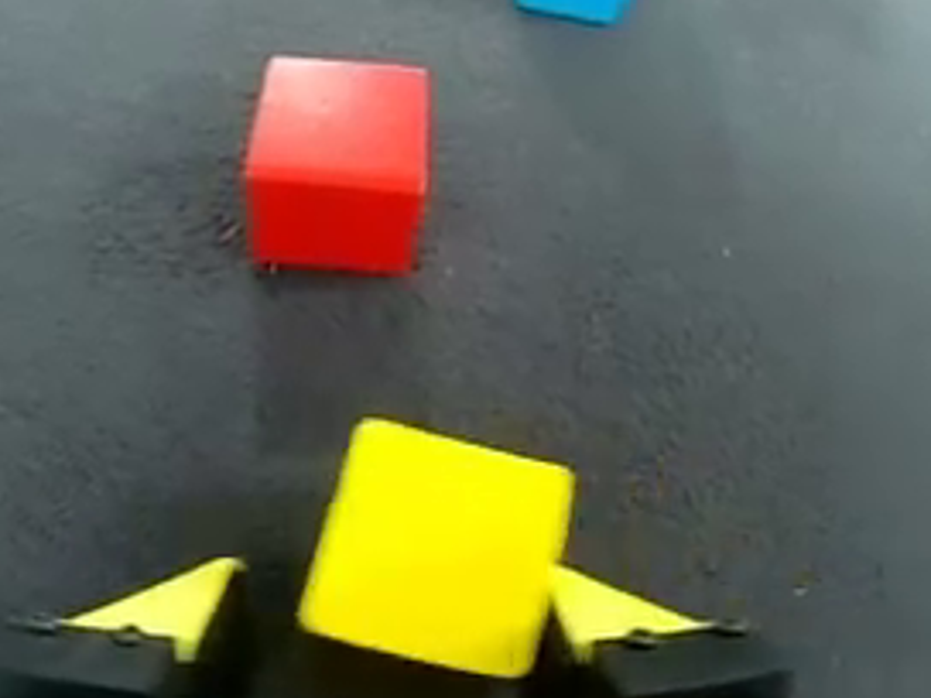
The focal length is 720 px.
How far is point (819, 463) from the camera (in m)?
0.133
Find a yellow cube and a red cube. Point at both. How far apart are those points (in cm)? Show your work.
Yellow cube: pixel (443, 538), depth: about 9.2 cm
Red cube: pixel (337, 172), depth: about 12.1 cm
Difference across the image: about 5.6 cm
Depth difference = 12.1 - 9.2 = 2.9 cm
Straight-line distance = sqrt(difference across the image^2 + depth difference^2) = sqrt(5.6^2 + 2.9^2) = 6.3 cm
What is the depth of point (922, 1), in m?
0.244
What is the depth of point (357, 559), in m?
0.091
